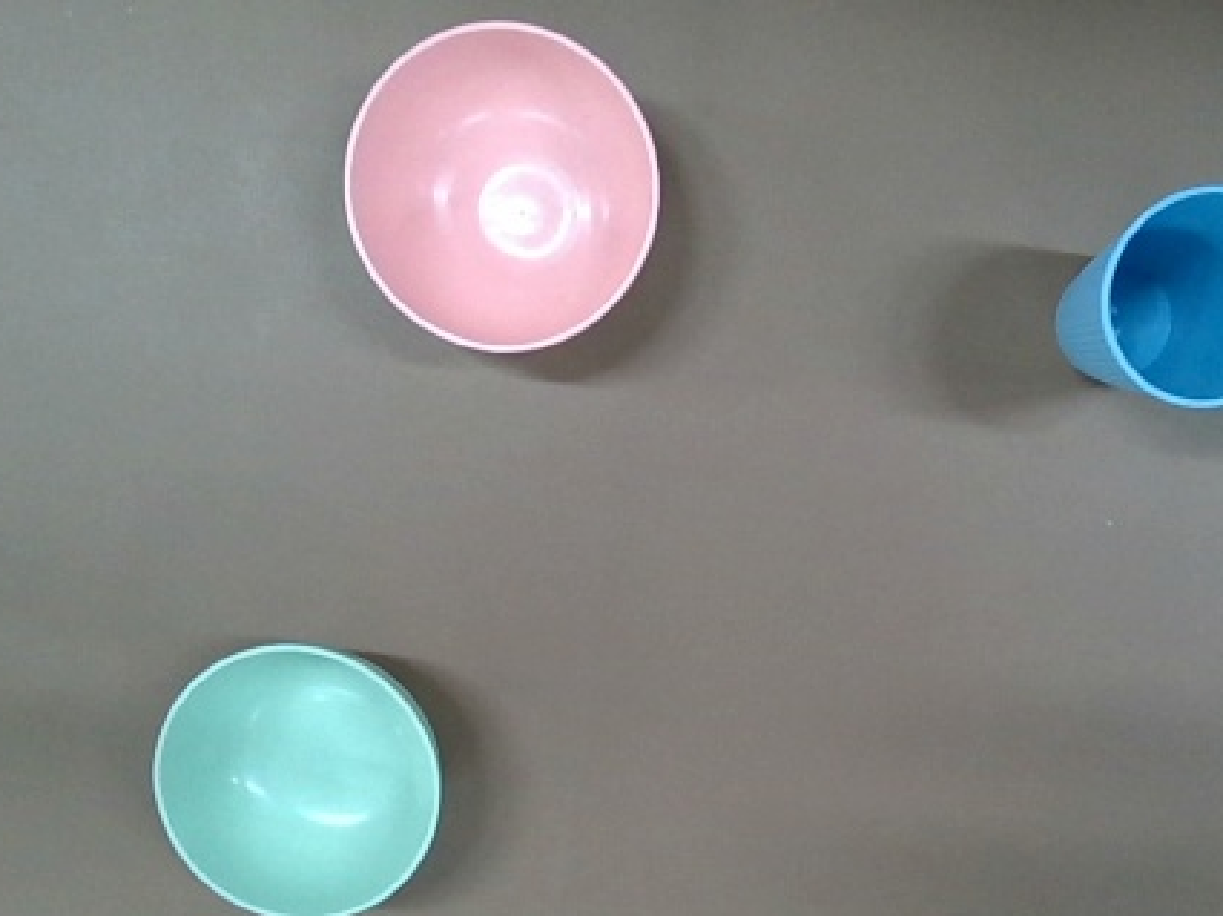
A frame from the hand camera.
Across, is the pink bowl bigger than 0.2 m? Nope
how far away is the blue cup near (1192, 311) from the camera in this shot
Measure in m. 0.505 m
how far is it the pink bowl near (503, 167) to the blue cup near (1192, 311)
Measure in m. 0.323 m
